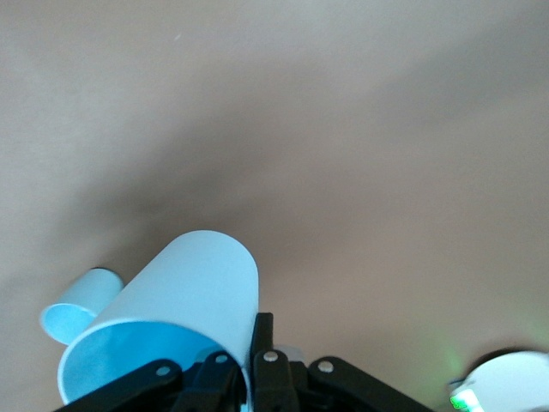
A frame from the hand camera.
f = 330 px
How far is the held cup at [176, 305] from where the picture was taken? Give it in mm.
About 116 millimetres.
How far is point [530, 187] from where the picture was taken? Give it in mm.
About 402 millimetres.
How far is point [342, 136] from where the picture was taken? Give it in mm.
About 378 millimetres.
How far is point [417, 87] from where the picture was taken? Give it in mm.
About 351 millimetres.
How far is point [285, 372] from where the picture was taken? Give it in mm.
About 107 millimetres.
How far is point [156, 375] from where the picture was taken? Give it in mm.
About 105 millimetres.
